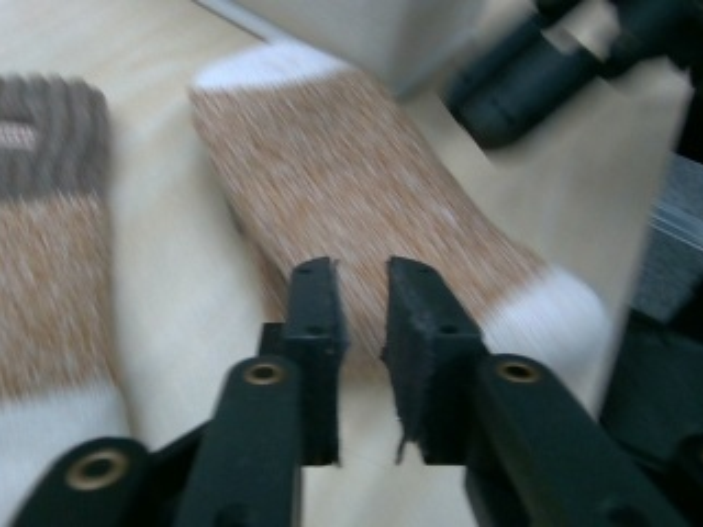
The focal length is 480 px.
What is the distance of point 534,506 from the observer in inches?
2.06

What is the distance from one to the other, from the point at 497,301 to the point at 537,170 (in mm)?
126

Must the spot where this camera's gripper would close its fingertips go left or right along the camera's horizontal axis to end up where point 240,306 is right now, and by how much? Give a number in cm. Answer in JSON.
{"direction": "left", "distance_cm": 4.5}

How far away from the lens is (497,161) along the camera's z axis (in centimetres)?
25.0

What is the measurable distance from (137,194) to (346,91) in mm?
102

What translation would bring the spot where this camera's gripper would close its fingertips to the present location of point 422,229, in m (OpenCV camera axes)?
(0.022, -0.019, 0.062)

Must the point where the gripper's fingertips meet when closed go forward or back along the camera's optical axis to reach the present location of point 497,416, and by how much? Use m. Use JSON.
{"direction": "back", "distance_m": 0.049}

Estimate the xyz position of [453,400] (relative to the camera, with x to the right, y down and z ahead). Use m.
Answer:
(0.016, 0.022, 0.077)

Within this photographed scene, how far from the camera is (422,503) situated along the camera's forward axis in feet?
0.491

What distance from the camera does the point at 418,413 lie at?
7.9cm

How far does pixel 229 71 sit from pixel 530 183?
155 mm

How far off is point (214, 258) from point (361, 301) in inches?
2.55

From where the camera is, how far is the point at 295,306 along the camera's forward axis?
84 mm

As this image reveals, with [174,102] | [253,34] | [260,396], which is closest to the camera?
[260,396]

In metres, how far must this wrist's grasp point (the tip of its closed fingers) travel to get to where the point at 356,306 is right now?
0.044

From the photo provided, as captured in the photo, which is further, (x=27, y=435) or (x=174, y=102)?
(x=174, y=102)

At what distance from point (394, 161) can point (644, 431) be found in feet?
0.686

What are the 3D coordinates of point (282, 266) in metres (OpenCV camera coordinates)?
(-0.024, 0.001, 0.164)

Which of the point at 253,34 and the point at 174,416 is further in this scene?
the point at 253,34

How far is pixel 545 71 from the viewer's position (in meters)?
0.150

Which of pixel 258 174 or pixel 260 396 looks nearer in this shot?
pixel 260 396

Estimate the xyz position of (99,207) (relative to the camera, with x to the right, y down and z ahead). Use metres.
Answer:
(-0.102, -0.023, 0.185)

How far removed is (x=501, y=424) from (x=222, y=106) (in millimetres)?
177

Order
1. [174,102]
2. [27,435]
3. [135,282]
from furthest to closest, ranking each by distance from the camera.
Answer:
[174,102]
[135,282]
[27,435]

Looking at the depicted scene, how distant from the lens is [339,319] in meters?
0.083

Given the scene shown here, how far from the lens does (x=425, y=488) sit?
152mm

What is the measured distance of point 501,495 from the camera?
0.067 metres
